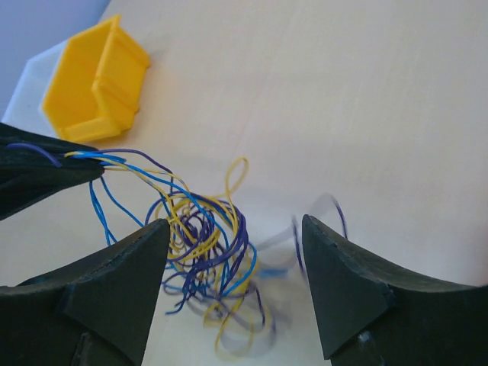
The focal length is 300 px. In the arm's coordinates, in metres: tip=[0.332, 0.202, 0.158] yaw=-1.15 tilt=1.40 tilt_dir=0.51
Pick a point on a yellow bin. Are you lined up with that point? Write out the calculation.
Yellow bin: pixel (110, 85)
Where the gripper would land if lowered vertically: (312, 275)
Error right in the picture ≈ -0.226 m
Error up in the picture ≈ 0.260 m
Picture right, in the arm's axes = (cos(yaw), sin(yaw)) = (cos(-1.15), sin(-1.15)) = (0.408, -0.913)
Picture up, in the arm's axes = (-sin(yaw), cos(yaw)) = (0.913, 0.408)
Move = error right × picture right + error up × picture up = -0.226 × (0.408, -0.913) + 0.260 × (0.913, 0.408) = (0.145, 0.312) m
Target = tip + move = (0.332, 0.202) + (0.145, 0.312) = (0.477, 0.514) m
Length of the move = √(0.145² + 0.312²) = 0.344 m
Lined up (within 0.02 m)? 0.344 ≥ 0.02, so no
